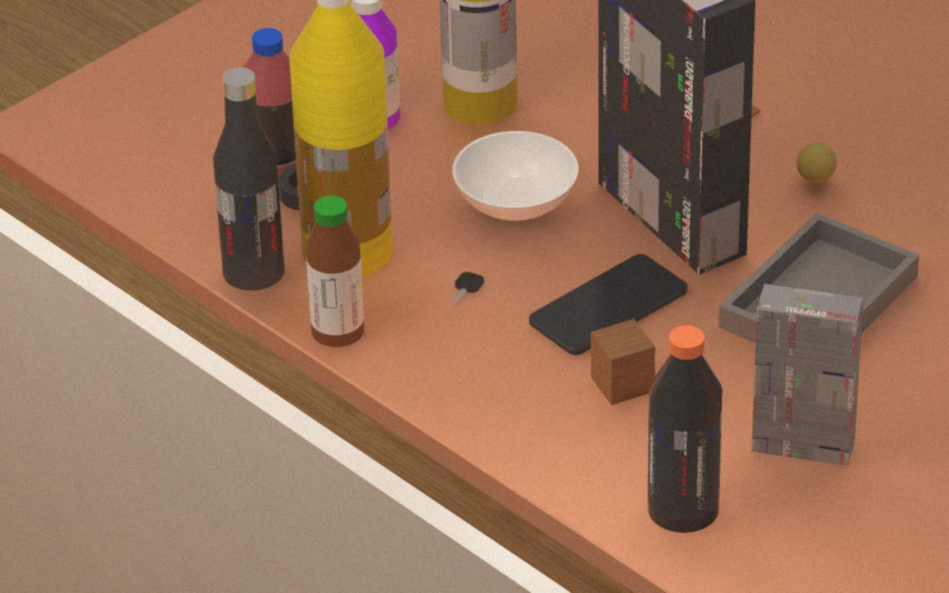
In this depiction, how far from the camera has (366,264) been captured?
11.369 ft

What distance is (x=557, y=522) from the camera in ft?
10.52

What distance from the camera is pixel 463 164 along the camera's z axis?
355.7cm

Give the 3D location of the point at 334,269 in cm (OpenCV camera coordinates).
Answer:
(-13.0, -2.5, 333.1)

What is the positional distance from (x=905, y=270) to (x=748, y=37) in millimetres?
286

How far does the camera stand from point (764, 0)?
150.19 inches

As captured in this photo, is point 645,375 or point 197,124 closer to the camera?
point 645,375

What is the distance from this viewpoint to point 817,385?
3.20m

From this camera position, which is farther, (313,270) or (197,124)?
(197,124)

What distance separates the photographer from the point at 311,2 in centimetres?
383.0

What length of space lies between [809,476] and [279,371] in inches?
58.09

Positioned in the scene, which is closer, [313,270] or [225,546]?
[225,546]

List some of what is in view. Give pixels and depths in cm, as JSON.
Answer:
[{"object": "bottle", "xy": [684, 437], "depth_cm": 311.4}, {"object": "box", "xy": [807, 373], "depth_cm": 319.1}]

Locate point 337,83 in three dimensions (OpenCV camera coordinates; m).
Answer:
(-0.126, -0.196, 3.323)

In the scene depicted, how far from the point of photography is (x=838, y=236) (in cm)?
347.8

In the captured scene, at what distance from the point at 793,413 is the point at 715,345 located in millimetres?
178

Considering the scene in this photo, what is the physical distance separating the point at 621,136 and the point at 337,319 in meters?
0.35

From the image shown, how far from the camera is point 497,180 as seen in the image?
357.7 centimetres
